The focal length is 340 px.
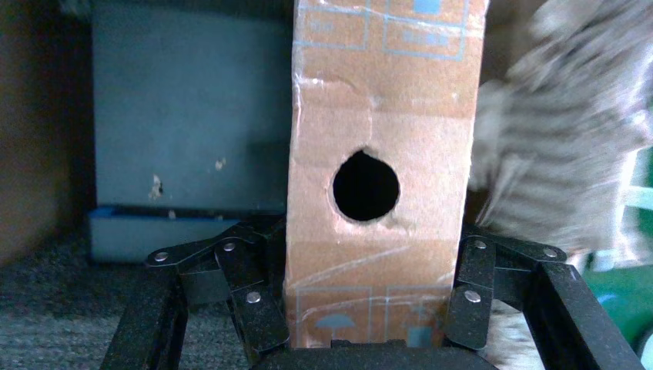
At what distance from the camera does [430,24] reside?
8.6cm

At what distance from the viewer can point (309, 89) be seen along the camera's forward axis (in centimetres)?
8.6
